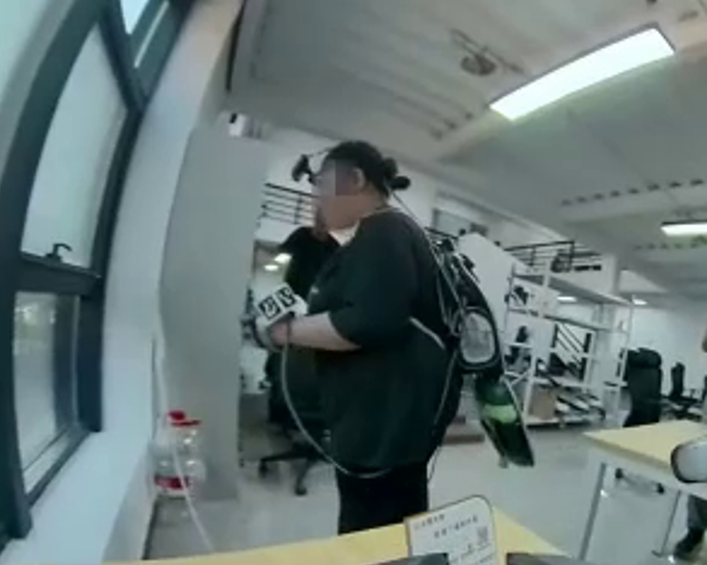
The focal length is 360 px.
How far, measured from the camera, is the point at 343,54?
8.746 feet

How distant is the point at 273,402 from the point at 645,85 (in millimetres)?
3108

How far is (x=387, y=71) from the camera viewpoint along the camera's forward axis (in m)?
2.74

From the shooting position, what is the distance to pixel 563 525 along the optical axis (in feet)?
4.80

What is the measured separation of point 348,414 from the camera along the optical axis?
898mm

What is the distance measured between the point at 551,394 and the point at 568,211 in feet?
7.51

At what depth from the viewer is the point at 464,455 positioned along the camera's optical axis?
2.63 m

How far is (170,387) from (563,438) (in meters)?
3.56

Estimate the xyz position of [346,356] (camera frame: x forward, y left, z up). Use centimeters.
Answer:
(92.3, 2.2, -18.0)

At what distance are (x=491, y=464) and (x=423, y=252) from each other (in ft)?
7.32

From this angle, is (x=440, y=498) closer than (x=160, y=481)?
No

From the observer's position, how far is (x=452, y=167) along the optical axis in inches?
146.82

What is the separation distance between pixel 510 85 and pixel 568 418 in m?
3.55

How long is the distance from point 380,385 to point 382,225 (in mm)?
389

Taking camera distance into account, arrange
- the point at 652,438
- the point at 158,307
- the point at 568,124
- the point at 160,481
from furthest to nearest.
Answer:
the point at 568,124
the point at 158,307
the point at 160,481
the point at 652,438

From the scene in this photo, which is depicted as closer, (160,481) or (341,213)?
(341,213)

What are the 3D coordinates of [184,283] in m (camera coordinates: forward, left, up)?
(1.823, 0.801, 0.017)

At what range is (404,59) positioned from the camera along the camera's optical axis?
2550 millimetres

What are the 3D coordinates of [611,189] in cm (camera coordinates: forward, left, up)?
(333.6, -262.2, 115.8)

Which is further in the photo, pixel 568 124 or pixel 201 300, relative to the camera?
pixel 568 124

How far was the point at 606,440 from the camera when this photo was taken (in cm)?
79.9

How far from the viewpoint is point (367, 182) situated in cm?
109.3

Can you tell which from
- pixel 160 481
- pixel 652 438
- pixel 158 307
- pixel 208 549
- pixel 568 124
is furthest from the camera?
pixel 568 124
